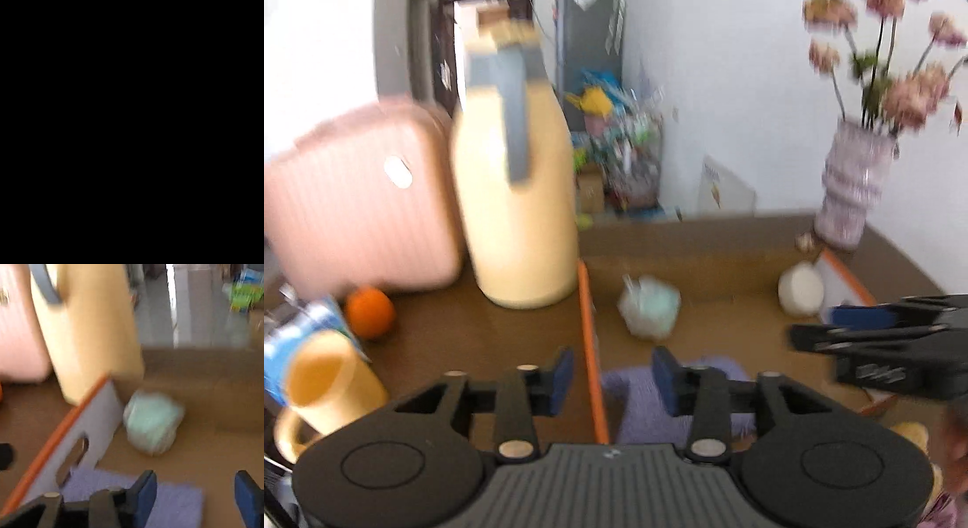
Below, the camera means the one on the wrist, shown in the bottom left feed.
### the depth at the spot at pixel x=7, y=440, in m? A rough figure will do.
0.41 metres

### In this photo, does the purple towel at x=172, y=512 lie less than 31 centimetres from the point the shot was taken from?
Yes

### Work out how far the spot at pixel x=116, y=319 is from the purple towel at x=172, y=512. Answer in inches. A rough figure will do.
10 inches

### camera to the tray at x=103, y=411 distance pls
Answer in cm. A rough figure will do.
34 centimetres

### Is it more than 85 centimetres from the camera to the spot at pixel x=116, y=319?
No

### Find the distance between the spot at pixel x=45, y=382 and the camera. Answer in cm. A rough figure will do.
52 centimetres

